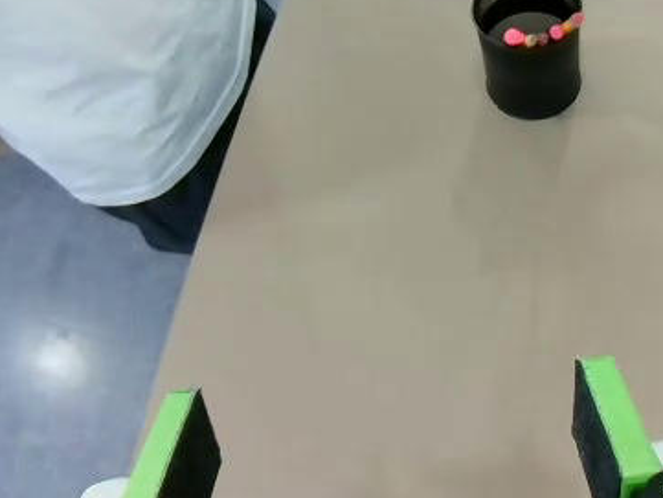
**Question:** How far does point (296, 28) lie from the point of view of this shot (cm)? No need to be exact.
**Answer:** 64 cm.

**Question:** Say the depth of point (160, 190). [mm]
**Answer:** 766 mm.

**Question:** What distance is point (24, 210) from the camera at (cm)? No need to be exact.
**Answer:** 199 cm.

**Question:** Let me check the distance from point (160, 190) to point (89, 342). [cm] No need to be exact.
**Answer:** 113 cm.

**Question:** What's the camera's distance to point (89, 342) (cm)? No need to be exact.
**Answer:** 174 cm.

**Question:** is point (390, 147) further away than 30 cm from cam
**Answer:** Yes.

